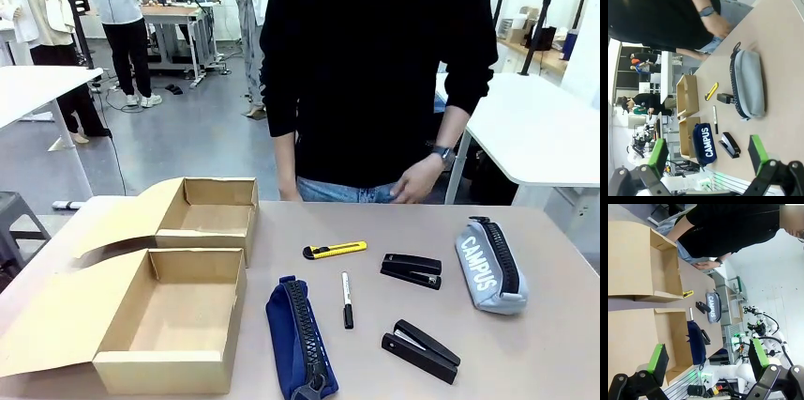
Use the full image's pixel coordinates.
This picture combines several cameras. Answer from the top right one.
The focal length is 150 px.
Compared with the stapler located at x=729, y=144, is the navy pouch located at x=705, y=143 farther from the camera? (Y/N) Y
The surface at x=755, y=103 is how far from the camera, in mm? Approximately 418 mm
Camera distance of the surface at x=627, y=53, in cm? Approximately 516.1 cm
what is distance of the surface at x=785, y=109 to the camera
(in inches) Approximately 14.5 in
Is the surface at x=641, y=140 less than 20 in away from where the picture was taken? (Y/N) N
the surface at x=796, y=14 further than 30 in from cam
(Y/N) N
